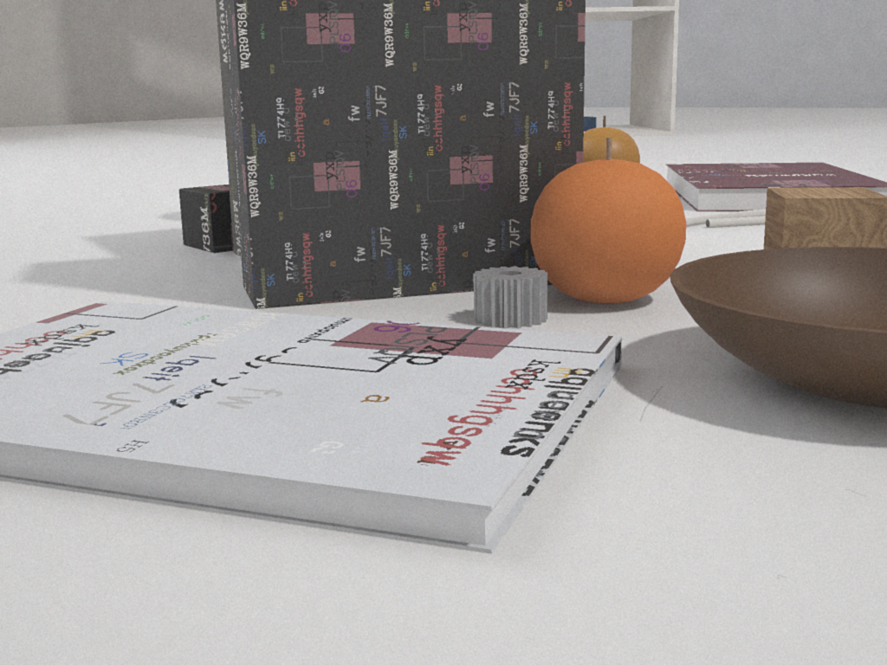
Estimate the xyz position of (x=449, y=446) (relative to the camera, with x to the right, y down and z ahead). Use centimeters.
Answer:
(0.2, 3.0, 26.0)

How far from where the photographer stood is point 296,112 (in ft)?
1.506

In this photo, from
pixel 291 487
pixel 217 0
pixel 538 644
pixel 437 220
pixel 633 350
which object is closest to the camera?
pixel 538 644

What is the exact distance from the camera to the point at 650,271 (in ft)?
1.458

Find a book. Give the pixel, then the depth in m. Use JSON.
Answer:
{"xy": [298, 415], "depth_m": 0.286}

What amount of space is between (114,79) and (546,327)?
289.6cm

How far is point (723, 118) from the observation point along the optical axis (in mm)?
2449

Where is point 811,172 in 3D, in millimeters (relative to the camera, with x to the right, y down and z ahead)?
(323, -140, 875)

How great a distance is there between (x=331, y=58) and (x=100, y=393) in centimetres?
21.4

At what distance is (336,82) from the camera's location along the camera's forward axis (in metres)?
0.461

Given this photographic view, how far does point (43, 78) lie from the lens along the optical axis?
285.6cm

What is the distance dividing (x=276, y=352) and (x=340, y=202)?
14.0cm

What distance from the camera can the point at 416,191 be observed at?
0.484 metres

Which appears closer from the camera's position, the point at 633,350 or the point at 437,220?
the point at 633,350

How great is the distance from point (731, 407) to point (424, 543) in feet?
0.442

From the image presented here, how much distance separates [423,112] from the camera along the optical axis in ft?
1.561

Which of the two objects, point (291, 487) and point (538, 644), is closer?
point (538, 644)

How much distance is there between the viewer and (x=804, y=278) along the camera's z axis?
0.404 meters
